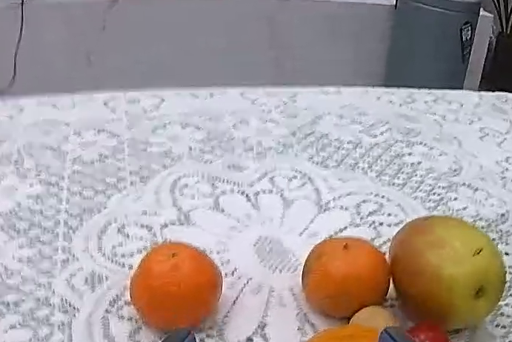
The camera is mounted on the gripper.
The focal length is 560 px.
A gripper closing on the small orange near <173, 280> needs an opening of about 5 centimetres.
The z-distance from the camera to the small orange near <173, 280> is 26 centimetres.
